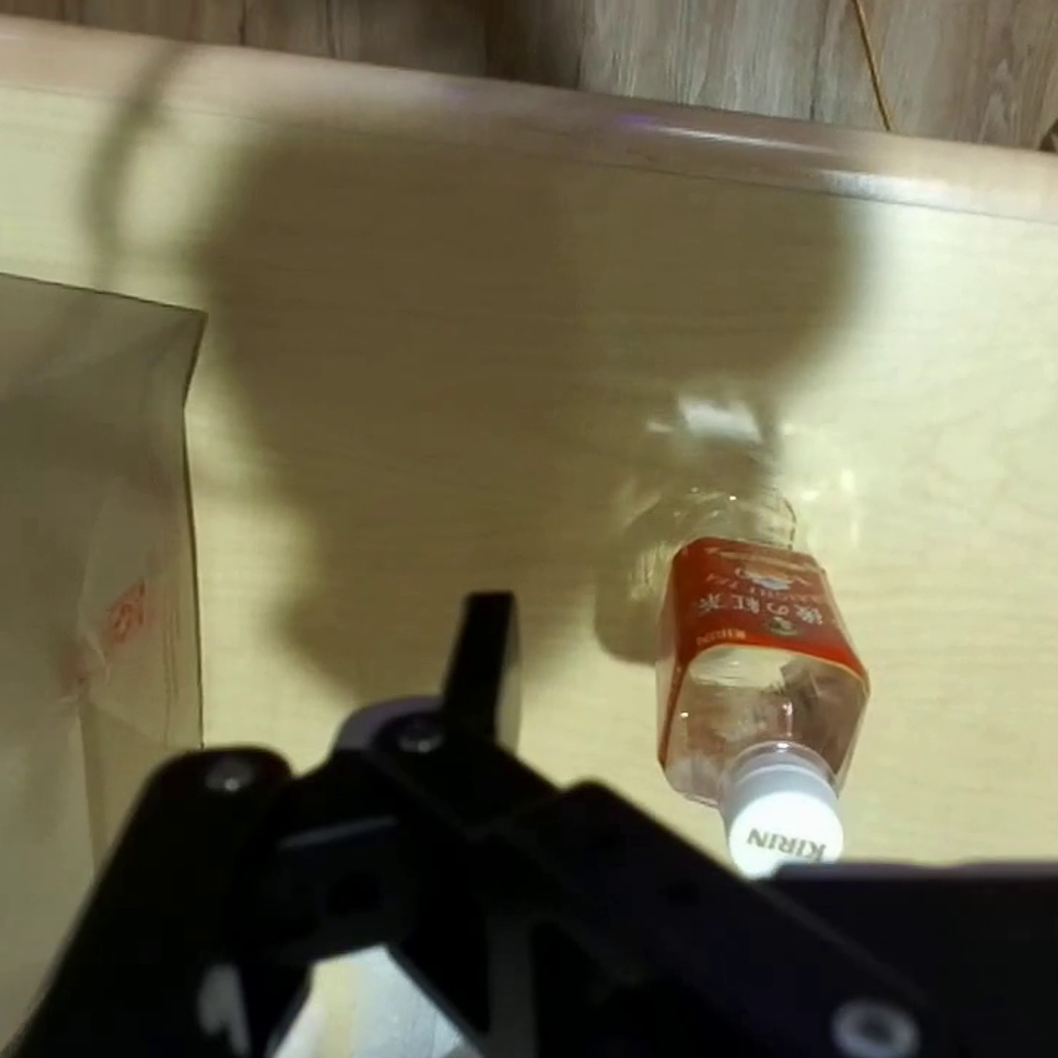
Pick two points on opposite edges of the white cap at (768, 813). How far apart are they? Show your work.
True span ≈ 3.0 cm
Edges: (724, 824), (836, 797)
Span in pixels = √((836 − 724)² + (824 − 797)²) = 115 px
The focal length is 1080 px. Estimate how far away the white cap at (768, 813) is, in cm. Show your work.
Depth = focal length × true span / span in pixels = 1080 × 3.0 / 115 = 28.2 cm
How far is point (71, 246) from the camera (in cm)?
44.3
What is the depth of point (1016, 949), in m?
0.088
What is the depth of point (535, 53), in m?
1.140
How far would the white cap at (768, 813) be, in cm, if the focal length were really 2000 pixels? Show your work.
Depth = focal length × true span / span in pixels = 2000 × 3.0 / 115 = 52.2 cm
